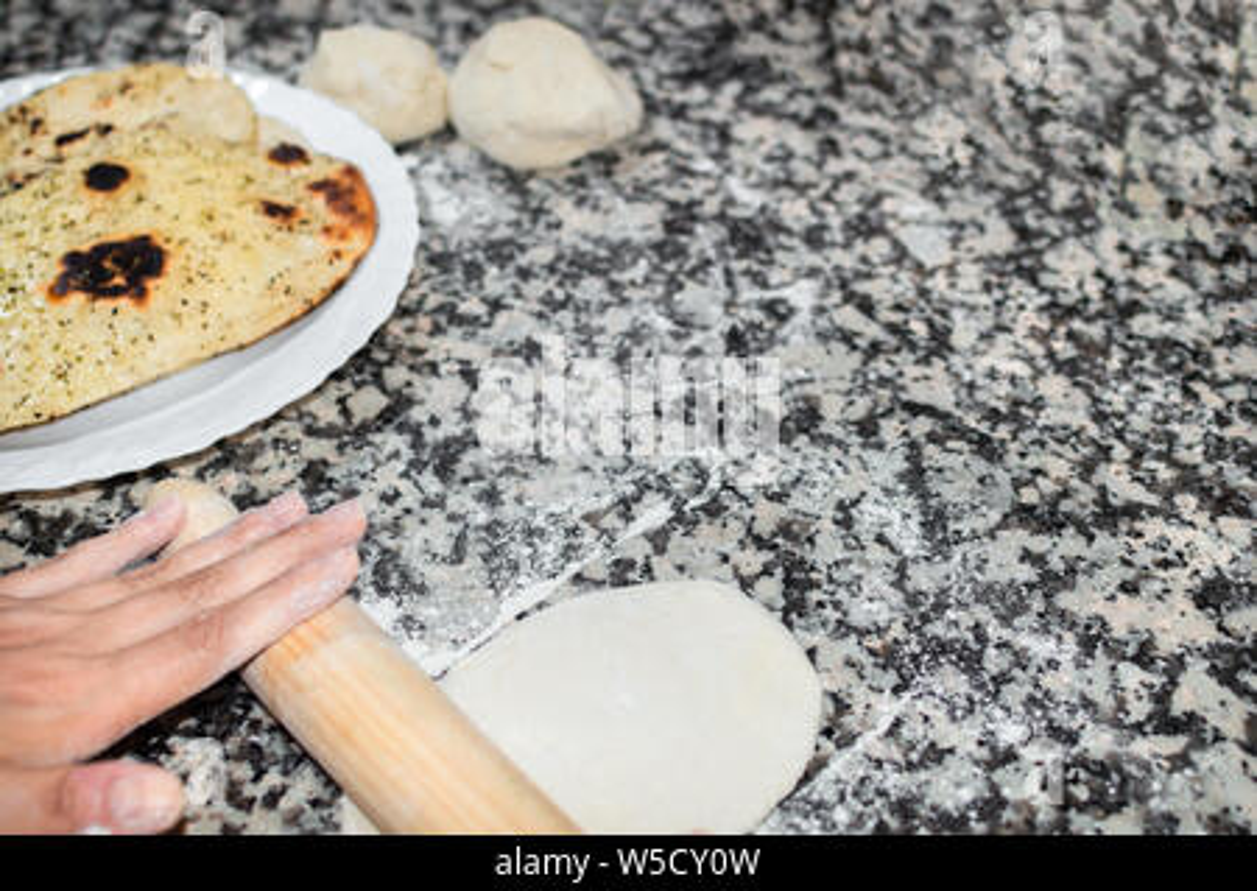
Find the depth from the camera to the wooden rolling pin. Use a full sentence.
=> The camera depth at the wooden rolling pin is 472 mm.
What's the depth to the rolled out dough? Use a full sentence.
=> The camera depth at the rolled out dough is 510 mm.
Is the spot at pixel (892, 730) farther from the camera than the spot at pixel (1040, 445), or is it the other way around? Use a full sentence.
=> Of the spot at pixel (892, 730) and the spot at pixel (1040, 445), the one with the larger depth is the spot at pixel (1040, 445).
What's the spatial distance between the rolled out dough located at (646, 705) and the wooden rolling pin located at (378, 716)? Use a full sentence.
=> Measured point to point, the rolled out dough located at (646, 705) and the wooden rolling pin located at (378, 716) are 90 mm apart.
